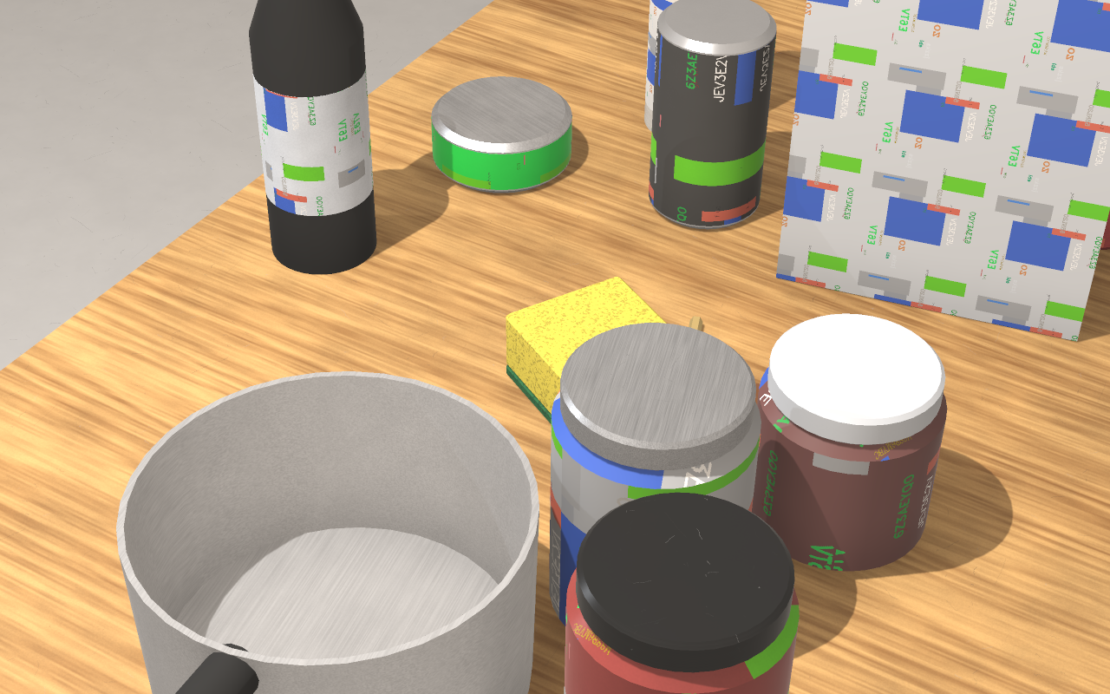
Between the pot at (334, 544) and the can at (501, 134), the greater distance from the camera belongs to the can.
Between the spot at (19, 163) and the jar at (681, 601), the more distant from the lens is the spot at (19, 163).
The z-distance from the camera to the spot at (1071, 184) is 91.2 centimeters.
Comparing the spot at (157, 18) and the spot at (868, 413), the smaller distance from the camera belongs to the spot at (868, 413).
